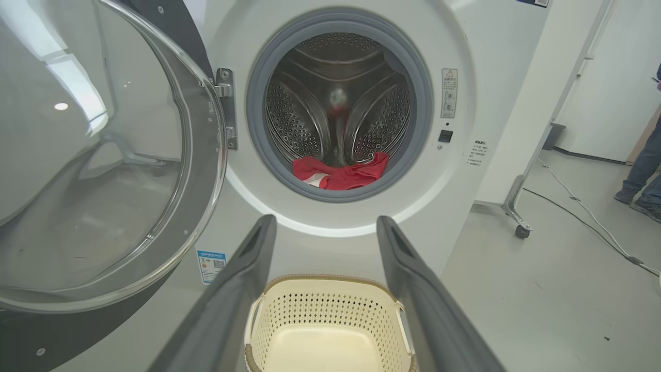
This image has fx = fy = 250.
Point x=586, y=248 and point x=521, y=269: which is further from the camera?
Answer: point x=586, y=248
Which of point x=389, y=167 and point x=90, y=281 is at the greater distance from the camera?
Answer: point x=389, y=167
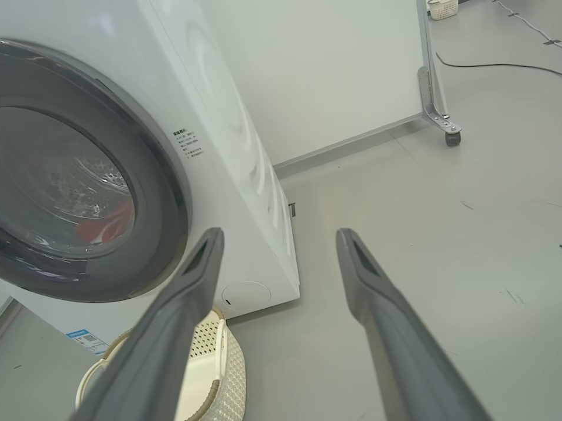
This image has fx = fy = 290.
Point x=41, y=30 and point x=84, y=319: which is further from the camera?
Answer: point x=84, y=319
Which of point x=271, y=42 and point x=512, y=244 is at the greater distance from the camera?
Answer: point x=271, y=42
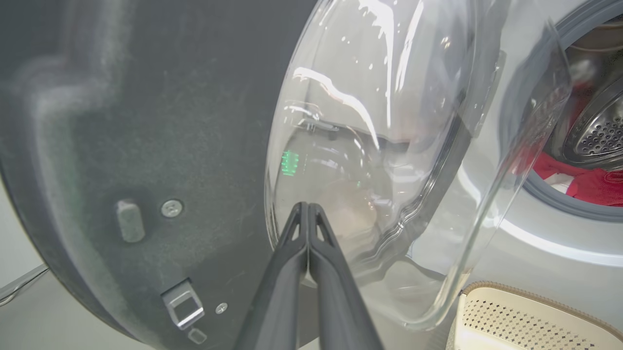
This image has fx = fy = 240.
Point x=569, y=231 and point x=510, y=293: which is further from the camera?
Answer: point x=510, y=293
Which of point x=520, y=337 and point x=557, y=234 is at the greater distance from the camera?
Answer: point x=520, y=337
